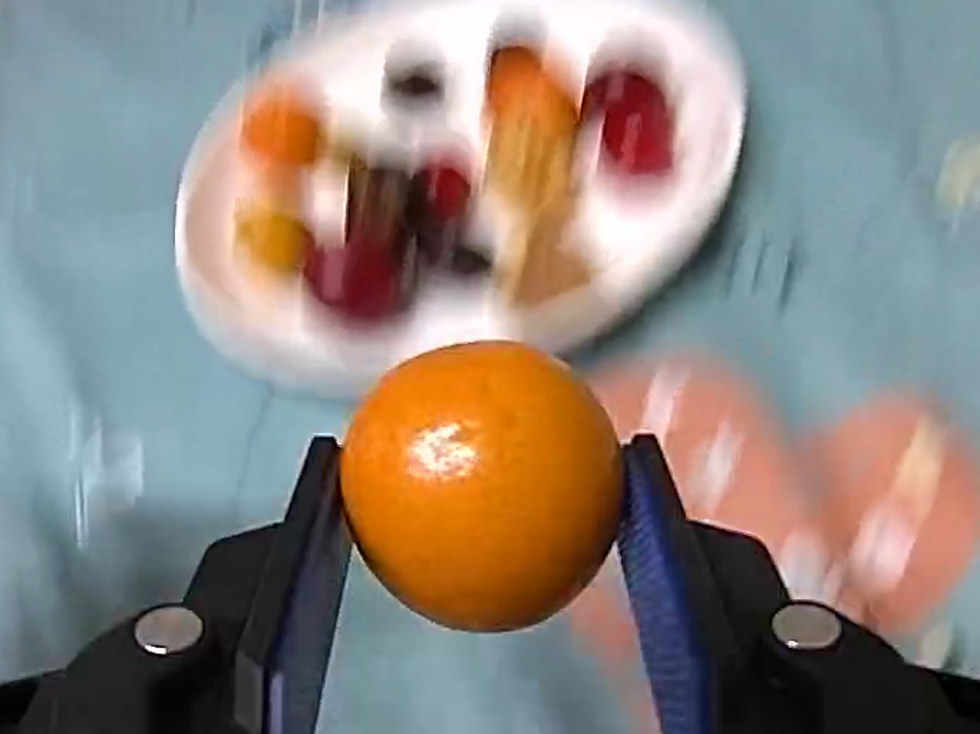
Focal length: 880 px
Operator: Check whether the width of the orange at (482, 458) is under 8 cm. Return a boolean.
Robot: True
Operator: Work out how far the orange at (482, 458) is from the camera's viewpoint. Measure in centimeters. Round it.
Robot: 10 cm
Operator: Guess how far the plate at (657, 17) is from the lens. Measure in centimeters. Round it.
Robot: 41 cm
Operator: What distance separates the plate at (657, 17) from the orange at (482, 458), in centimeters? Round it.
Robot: 34 cm
